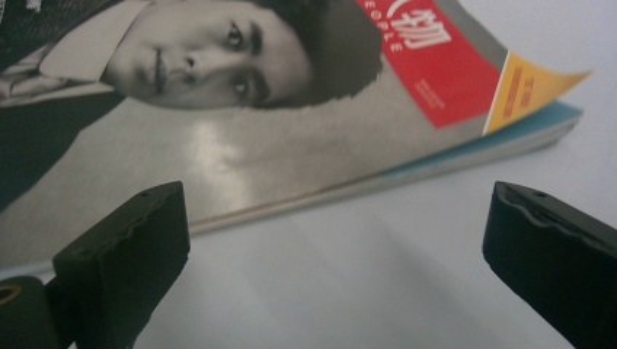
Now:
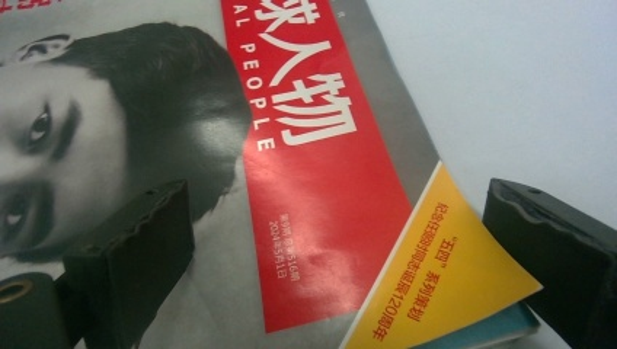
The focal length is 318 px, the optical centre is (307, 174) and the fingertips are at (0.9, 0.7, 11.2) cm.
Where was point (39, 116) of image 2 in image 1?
[230, 30]
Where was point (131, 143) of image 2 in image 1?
[306, 45]
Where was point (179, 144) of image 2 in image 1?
[337, 47]
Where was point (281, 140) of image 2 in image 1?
[405, 45]
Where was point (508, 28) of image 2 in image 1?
out of view
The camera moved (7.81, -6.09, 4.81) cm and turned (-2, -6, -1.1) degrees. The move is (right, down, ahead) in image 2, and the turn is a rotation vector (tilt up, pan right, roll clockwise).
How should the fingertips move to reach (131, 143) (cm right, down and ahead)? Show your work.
In image 1: (306, 45)
Lens distortion: small
Without the rotation = (306, 45) rotated by (2, 6, 1.1) degrees = (342, 31)
Disparity in x = 342 - 131 = 211 px
Pixels from centre = 342 - 307 = 35 px
Depth = (focal length × move right - pixels from centre × move ahead) / disparity = (318 × 7.81 - 35 × 4.81) / 211 = (2483.58 - 168.35) / 211 = 2315.23 / 211 = 11.0 cm
Right of the camera = (x - centre x) × depth / focal length = (131 - 307) × 11.0 / 318 = -6.1 cm
Down from the camera = (y - centre y) × depth / focal length = (143 - 174) × 11.0 / 318 = -1.1 cm
Offset = (right, down, depth) - fingertips = (-6.1, -1.1, 11.0) - (0.9, 0.7, 11.2) = (-7.0, -1.8, -0.2) cm
Would closing now pinch that exact spot? no
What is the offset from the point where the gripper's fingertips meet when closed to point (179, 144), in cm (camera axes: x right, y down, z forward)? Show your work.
In image 1: (337, 47)
Lens distortion: small
Without the rotation = (337, 47) rotated by (2, 6, 1.1) degrees = (374, 33)
Disparity in x = 374 - 179 = 195 px
Pixels from centre = 374 - 307 = 67 px
Depth = (focal length × move right - pixels from centre × move ahead) / disparity = (318 × 7.81 - 67 × 4.81) / 195 = (2483.58 - 322.27) / 195 = 2161.31 / 195 = 11.1 cm
Right of the camera = (x - centre x) × depth / focal length = (179 - 307) × 11.1 / 318 = -4.5 cm
Down from the camera = (y - centre y) × depth / focal length = (144 - 174) × 11.1 / 318 = -1.0 cm
Offset = (right, down, depth) - fingertips = (-4.5, -1.0, 11.1) - (0.9, 0.7, 11.2) = (-5.4, -1.7, -0.1) cm
Would closing now pinch that exact spot? no
